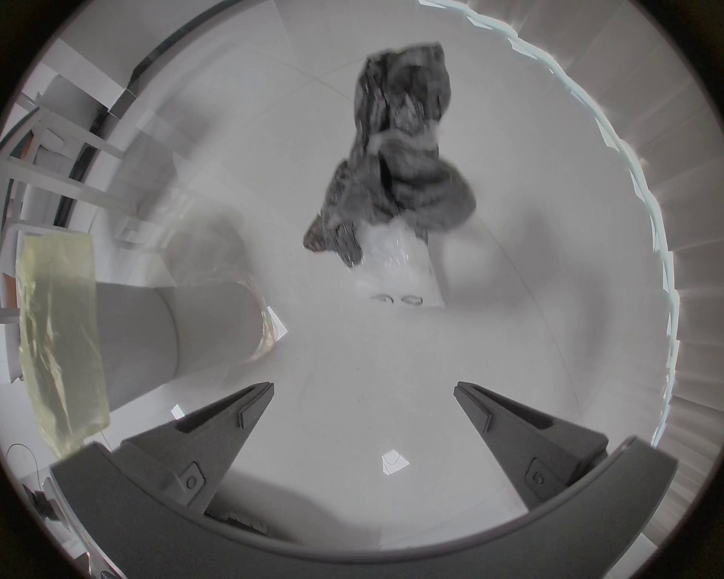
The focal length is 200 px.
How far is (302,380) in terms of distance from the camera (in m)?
0.23

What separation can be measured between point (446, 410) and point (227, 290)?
0.34 meters

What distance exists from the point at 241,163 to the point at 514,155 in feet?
1.38

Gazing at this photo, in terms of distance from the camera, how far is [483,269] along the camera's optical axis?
218mm

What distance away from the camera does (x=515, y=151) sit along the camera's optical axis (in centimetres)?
21.4

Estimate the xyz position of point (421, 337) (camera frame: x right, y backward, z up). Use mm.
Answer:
(70, -222, -56)

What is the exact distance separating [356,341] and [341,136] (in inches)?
10.88

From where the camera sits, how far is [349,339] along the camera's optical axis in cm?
22.7

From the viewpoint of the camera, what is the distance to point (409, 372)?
223 millimetres

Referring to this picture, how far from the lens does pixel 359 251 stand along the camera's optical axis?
0.484 feet

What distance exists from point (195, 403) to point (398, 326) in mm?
361

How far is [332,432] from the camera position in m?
0.23

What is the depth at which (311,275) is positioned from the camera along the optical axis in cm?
23.1

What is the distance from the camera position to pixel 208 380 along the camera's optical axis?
0.24 meters

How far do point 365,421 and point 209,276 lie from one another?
11.73 inches

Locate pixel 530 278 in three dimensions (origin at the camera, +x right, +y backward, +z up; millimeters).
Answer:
(228, -213, 15)

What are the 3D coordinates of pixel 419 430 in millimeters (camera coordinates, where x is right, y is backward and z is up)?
(77, -221, -187)

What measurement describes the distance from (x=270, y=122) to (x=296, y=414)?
1.447ft
